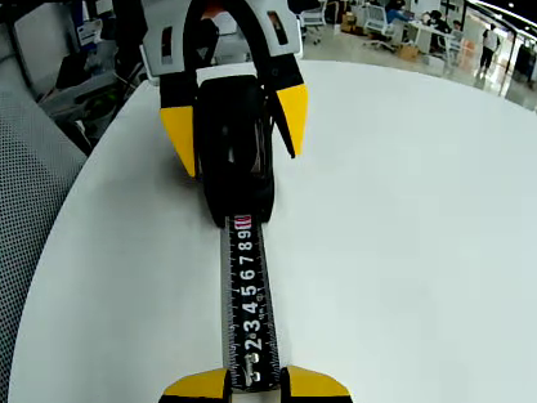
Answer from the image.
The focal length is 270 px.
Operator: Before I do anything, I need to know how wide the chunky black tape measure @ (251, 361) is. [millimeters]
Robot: 23
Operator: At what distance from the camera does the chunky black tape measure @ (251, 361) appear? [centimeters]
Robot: 12.0
